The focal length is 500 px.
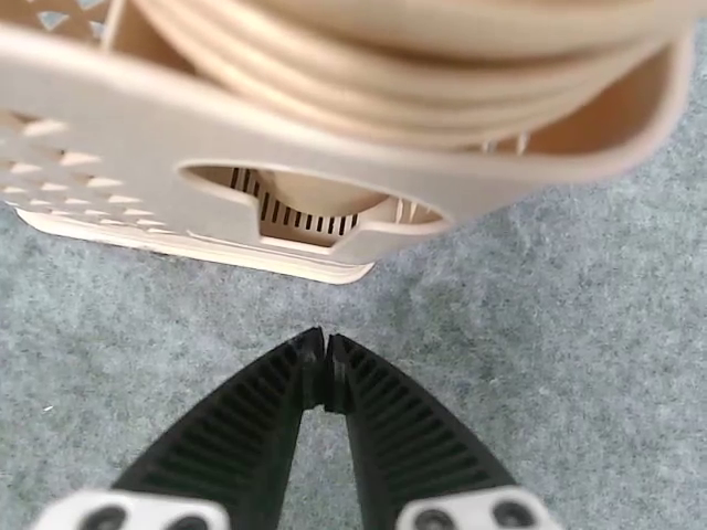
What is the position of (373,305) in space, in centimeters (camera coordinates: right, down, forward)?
(1.1, 1.9, 21.0)

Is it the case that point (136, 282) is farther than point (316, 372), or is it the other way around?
point (136, 282)

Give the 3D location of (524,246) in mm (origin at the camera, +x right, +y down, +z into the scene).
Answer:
(78, -6, 225)

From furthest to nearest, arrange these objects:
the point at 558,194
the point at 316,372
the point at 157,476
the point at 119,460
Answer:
the point at 558,194 → the point at 119,460 → the point at 316,372 → the point at 157,476

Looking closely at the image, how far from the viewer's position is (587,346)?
8.81 inches

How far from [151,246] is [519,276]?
0.156m

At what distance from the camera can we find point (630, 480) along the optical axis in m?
0.219

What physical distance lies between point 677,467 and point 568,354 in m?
0.071

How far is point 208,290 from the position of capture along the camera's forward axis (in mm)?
200

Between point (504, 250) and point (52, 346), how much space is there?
0.186 metres

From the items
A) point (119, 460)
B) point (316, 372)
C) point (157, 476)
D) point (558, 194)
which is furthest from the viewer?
point (558, 194)

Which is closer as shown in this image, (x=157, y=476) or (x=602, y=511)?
(x=157, y=476)

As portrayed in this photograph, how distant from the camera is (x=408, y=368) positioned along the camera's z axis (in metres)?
0.210

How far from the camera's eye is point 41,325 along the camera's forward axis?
0.188 meters

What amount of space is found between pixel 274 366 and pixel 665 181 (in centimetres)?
22.0

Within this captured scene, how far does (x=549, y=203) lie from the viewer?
23.0cm

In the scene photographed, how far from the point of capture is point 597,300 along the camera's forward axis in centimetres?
22.7

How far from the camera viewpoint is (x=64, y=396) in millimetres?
186

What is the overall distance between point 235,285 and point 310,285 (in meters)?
0.030

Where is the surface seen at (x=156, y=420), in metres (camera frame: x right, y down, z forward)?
(-0.073, 0.060, 0.190)

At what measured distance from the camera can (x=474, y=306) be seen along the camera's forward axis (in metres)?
0.217

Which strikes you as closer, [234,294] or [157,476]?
[157,476]

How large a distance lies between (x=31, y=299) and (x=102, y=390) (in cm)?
4.3
